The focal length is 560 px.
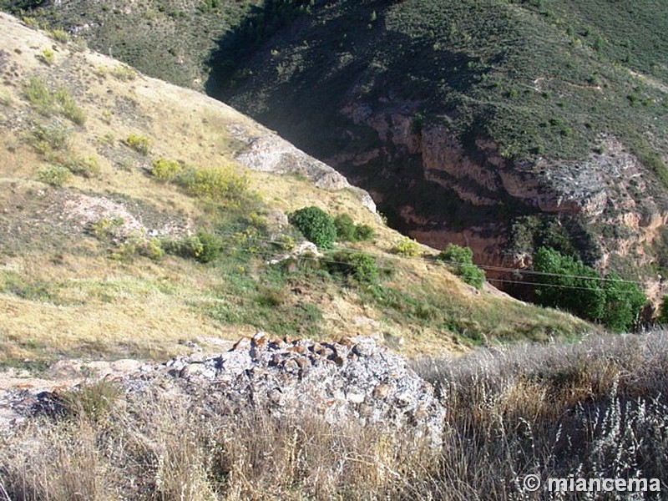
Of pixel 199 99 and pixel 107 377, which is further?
pixel 199 99

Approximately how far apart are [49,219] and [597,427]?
1640cm

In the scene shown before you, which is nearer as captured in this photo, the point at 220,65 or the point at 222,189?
the point at 222,189

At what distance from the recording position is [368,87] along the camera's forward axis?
3988 cm

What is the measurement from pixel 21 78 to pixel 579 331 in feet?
76.0

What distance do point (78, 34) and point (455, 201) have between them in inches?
1322

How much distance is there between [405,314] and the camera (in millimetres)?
17656

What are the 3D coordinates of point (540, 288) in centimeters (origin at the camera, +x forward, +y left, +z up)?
(2470, -913, -168)

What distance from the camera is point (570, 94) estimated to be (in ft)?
112

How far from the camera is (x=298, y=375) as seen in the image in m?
4.28

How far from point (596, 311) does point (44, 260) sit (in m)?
20.5

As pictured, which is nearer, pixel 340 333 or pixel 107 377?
pixel 107 377

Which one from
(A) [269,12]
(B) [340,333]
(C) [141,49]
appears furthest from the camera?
(A) [269,12]

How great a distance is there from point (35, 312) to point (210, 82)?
3967 centimetres

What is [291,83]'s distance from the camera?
4512 centimetres

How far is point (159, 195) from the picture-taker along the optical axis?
19719 mm

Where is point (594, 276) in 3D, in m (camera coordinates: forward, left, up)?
(24.70, -11.49, -1.16)

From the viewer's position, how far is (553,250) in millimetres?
26406

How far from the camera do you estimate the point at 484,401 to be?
12.3 feet

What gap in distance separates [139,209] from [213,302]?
5796 mm

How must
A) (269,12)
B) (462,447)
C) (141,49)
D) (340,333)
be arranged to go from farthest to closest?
(269,12)
(141,49)
(340,333)
(462,447)

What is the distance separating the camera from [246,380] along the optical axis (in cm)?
418

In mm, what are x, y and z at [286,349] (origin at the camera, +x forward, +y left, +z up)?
(4945, 417, -875)
